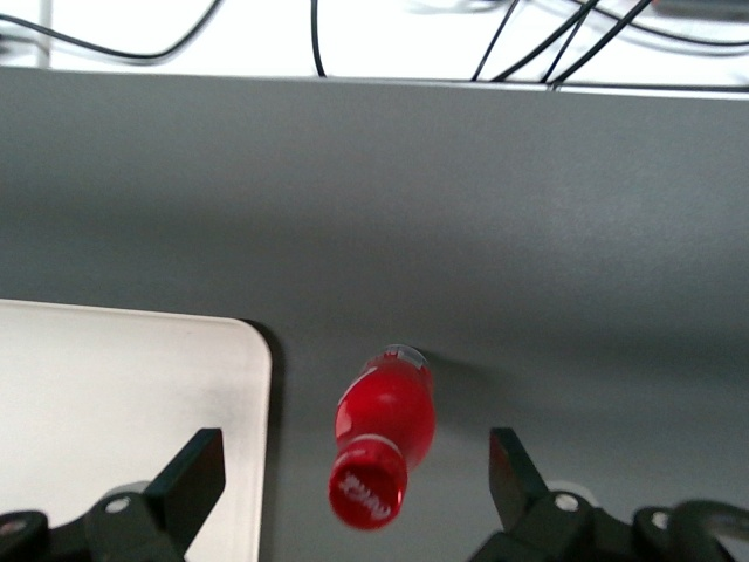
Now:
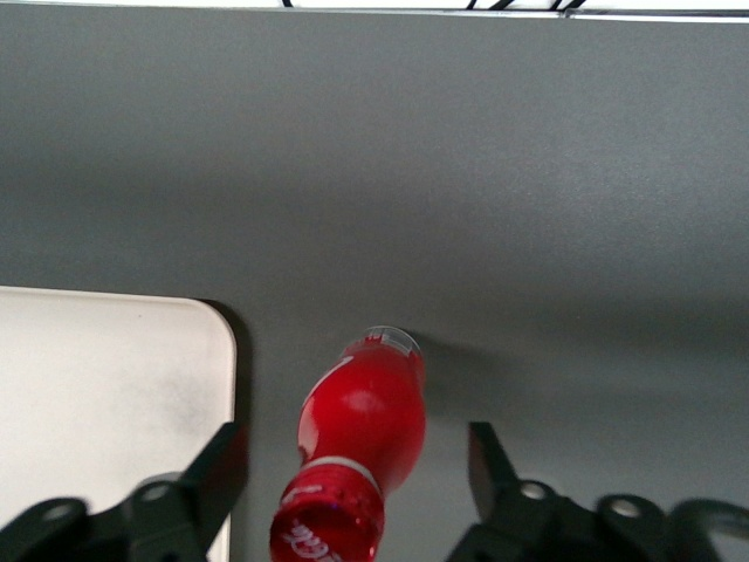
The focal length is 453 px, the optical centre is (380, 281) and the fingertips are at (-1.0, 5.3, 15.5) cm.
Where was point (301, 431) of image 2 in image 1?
[338, 422]
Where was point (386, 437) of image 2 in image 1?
[406, 426]
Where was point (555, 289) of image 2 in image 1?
[546, 316]
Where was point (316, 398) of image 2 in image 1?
[350, 397]
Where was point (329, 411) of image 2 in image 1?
[362, 405]
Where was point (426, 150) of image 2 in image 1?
[436, 196]
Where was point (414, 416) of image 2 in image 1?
[426, 415]
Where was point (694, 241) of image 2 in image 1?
[663, 276]
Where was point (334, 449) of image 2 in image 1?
[370, 429]
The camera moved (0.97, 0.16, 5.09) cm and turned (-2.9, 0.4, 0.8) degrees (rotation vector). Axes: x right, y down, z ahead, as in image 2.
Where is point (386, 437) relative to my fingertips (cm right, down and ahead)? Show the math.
Match in image 1: (406, 426)
Lens distortion: small
With the camera's turn undone = (406, 426) rotated by (2.9, -0.4, -0.8) degrees = (404, 401)
Parallax in y = 401 - 437 = -36 px
Pixels from centre = 401 - 281 = 120 px
Depth = (focal length * move down - pixels from centre * move ahead) / parallax = (453 * 0.16 - 120 * 5.09) / (-36) = (72.48 - 610.8) / (-36) = -538.32 / (-36) = 15.0 cm
Right of the camera = (x - centre x) * depth / focal length = (386 - 380) * 15.0 / 453 = 0.2 cm
Down from the camera = (y - centre y) * depth / focal length = (437 - 281) * 15.0 / 453 = 5.2 cm
From the fingertips = (right, down, depth) - fingertips = (0.2, 5.2, 15.0) - (-1.0, 5.3, 15.5) = (1.2, -0.1, -0.5) cm
Would closing now pinch that exact spot? yes
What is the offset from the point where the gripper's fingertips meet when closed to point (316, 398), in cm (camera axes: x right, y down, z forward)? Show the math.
Match in image 1: (350, 397)
Lens distortion: small
With the camera's turn undone = (350, 397) rotated by (2.9, -0.4, -0.8) degrees = (349, 373)
Parallax in x = 349 - 316 = 33 px
Pixels from centre = 349 - 380 = -31 px
Depth = (focal length * move right - pixels from centre * move ahead) / parallax = (453 * 0.97 - (-31) * 5.09) / 33 = (439.41 - (-157.79)) / 33 = 597.2 / 33 = 18.1 cm
Right of the camera = (x - centre x) * depth / focal length = (316 - 380) * 18.1 / 453 = -2.6 cm
Down from the camera = (y - centre y) * depth / focal length = (398 - 281) * 18.1 / 453 = 4.7 cm
From the fingertips = (right, down, depth) - fingertips = (-2.6, 4.7, 18.1) - (-1.0, 5.3, 15.5) = (-1.6, -0.6, 2.6) cm
Would closing now pinch that exact spot? no
